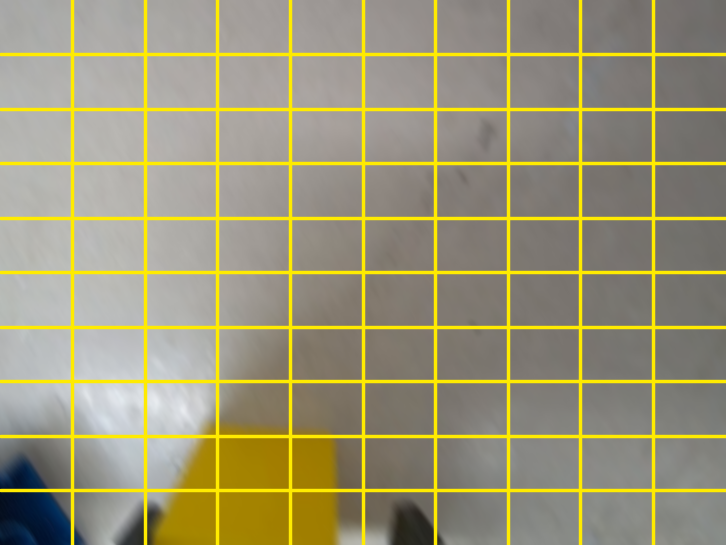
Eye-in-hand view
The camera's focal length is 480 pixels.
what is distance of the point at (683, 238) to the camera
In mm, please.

116

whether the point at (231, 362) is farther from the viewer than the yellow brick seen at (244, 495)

Yes

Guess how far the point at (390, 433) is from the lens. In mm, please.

119

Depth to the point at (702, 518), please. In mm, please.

128

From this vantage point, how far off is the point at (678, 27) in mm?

109

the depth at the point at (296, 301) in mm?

112

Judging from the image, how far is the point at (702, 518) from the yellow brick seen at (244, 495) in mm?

108

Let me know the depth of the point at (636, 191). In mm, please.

114

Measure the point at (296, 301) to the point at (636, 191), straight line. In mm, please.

76

